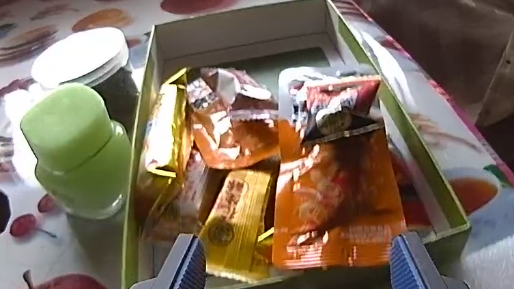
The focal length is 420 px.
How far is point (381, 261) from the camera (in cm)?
15.3
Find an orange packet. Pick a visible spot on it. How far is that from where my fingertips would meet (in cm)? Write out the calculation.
Where the fingertips would meet: pixel (297, 249), depth ~ 12.9 cm
Orange packet: pixel (339, 205), depth ~ 17.0 cm
Forward = object depth - fingertip depth = 17.0 - 12.9 = 4.1 cm
Right of the fingertips ~ 1.7 cm
Down from the fingertips ~ -0.7 cm
Distance = sqrt(forward**2 + right**2 + down**2) = sqrt(4.1**2 + 1.7**2 + (-0.7)**2) = 4.5 cm
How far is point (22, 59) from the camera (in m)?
0.396
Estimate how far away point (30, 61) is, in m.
0.391
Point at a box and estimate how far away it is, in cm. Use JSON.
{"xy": [267, 39], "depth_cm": 35.0}
